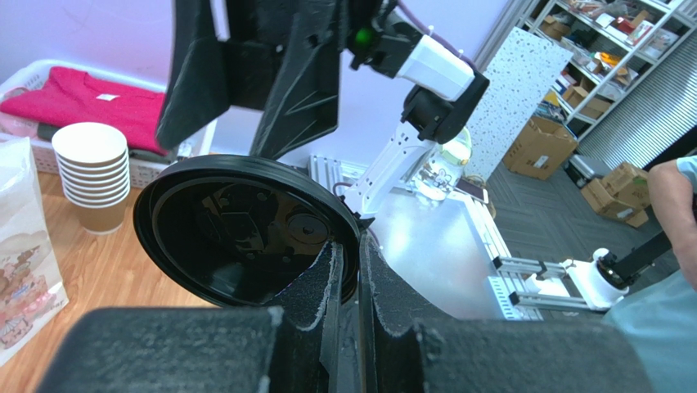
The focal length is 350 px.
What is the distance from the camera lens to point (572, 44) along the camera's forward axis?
4021 millimetres

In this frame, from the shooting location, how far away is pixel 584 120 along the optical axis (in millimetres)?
3920

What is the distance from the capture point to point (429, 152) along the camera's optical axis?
93.0 centimetres

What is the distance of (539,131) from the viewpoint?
3.05 metres

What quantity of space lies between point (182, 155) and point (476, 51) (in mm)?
703

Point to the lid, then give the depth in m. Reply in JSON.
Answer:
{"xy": [237, 237], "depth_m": 0.166}

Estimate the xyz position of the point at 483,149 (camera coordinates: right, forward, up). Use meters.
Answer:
(0.996, 2.706, 0.386)

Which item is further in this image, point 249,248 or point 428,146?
point 428,146

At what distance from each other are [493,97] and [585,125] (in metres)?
2.38

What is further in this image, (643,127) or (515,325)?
(643,127)

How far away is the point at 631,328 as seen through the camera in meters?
0.80

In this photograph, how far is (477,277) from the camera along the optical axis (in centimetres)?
90.8

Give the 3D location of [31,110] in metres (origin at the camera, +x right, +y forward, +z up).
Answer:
(-0.527, 0.571, 0.146)

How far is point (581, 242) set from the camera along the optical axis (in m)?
2.91

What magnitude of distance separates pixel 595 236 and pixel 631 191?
0.60 meters

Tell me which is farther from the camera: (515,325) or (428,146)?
(428,146)

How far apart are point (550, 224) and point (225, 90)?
318.1 centimetres

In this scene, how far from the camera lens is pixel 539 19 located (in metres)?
3.98
